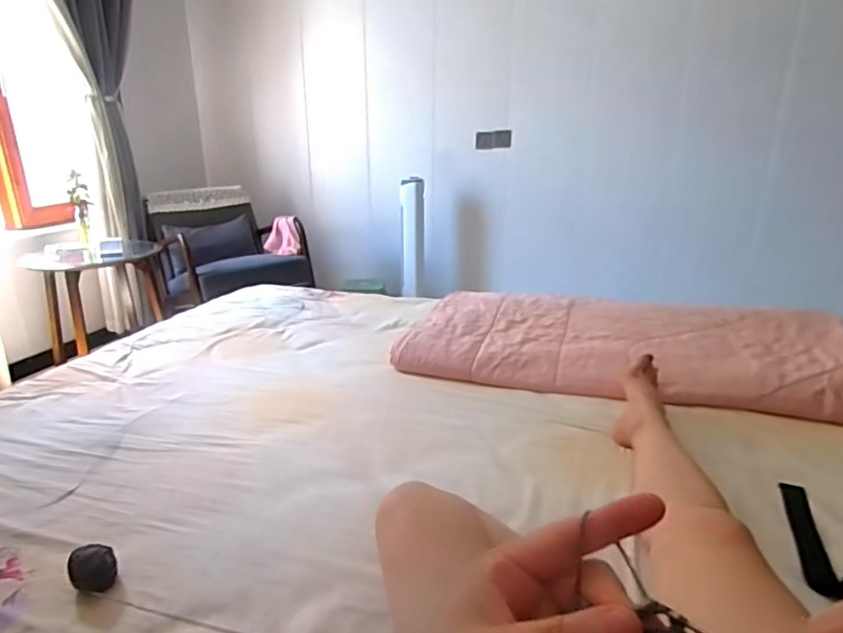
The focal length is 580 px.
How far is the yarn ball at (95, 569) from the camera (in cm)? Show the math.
Endpoints: (66, 569), (118, 569)
Physical span ≈ 6.6 cm
Apparent span = 118 - 66 = 52 px
Depth = focal length · physical span / apparent span = 580 · 6.6 / 52 = 73.6 cm
